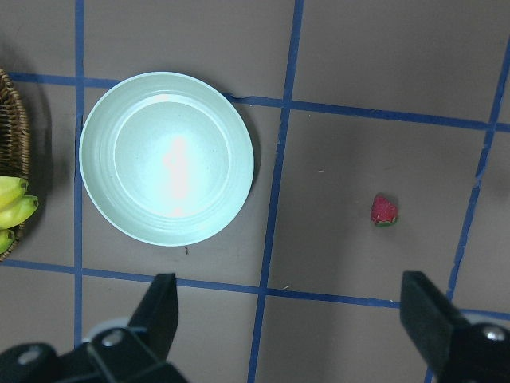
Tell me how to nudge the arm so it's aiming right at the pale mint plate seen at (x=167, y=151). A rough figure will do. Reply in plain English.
13 centimetres to the left and 3 centimetres up.
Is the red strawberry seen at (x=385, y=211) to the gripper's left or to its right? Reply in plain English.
right
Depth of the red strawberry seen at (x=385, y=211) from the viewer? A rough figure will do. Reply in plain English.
That's 43 centimetres.
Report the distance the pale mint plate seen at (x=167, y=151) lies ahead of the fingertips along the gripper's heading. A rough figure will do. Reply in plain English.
Looks like 29 centimetres.
